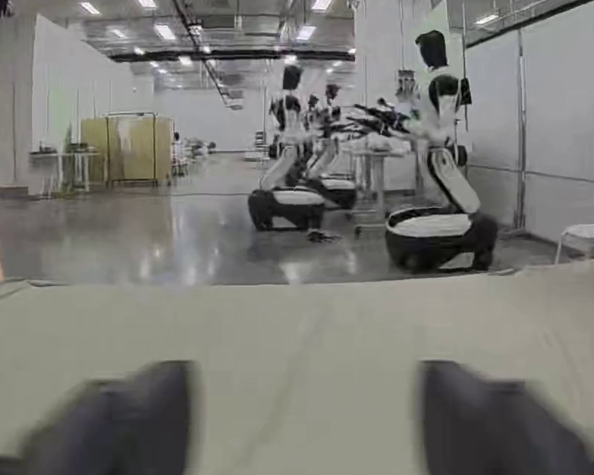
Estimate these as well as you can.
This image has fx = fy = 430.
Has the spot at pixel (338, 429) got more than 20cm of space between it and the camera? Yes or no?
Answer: Yes.
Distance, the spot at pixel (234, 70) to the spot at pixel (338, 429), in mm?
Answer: I'd say 7916mm.
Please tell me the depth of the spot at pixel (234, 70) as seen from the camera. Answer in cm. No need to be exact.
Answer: The spot at pixel (234, 70) sits about 758cm away.
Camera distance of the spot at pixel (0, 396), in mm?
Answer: Depth: 530mm.
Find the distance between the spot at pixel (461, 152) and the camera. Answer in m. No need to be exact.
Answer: 2.67m from the camera.
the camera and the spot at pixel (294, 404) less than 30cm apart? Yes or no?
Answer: No.
